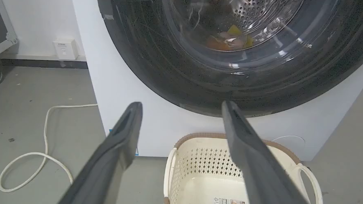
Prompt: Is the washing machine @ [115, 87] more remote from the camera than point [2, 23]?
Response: Nope

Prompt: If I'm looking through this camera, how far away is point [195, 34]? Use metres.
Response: 0.392 metres

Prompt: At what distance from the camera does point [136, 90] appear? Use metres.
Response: 0.447 metres

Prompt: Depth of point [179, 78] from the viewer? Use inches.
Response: 15.4 inches

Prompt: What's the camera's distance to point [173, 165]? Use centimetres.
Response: 46.0 centimetres

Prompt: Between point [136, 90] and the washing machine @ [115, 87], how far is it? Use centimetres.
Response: 4.5 centimetres

